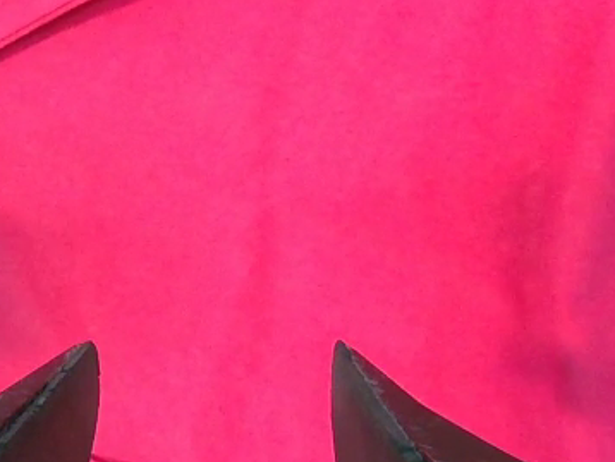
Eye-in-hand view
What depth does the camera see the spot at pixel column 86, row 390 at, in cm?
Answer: The spot at pixel column 86, row 390 sits about 13.0 centimetres away.
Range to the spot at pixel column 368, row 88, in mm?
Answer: It's 232 millimetres away.
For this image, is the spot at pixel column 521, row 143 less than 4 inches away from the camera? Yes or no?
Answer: No
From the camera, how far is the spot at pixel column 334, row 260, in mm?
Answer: Estimated at 237 millimetres.
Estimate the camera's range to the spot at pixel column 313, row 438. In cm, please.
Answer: 23.9 centimetres or so.
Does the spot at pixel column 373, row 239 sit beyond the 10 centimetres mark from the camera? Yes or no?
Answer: Yes
